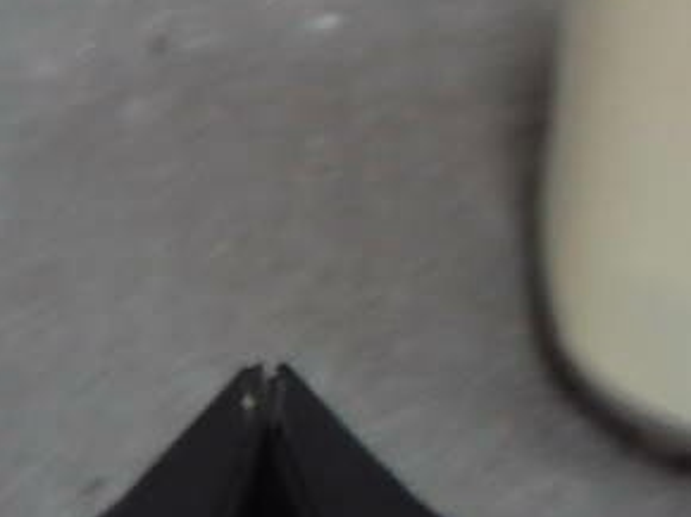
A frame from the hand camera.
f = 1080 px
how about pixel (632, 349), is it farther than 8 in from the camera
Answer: yes
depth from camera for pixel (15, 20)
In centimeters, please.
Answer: 49.4 cm
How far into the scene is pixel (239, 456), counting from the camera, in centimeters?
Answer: 10.6 cm
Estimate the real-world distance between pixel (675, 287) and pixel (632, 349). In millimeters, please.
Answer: 23 mm
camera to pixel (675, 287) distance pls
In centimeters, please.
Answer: 23.4 cm
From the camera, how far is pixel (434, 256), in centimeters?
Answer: 34.2 cm
